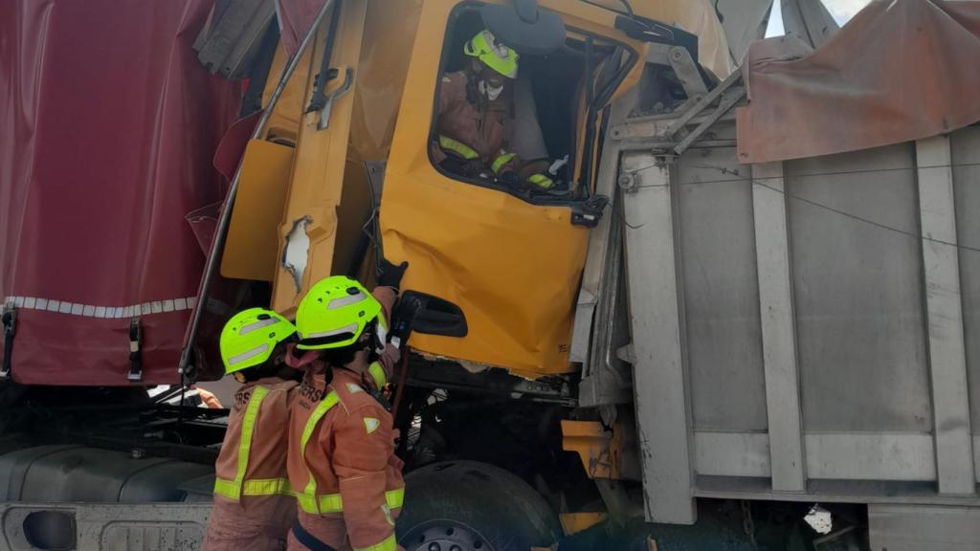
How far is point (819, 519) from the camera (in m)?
2.787
